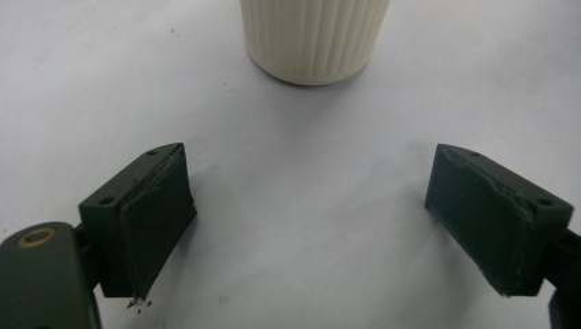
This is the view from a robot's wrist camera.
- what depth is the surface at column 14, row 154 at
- 10.8 centimetres
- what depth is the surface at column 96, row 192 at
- 6.5 centimetres
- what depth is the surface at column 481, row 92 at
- 12.4 centimetres
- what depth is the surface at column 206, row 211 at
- 10.1 centimetres
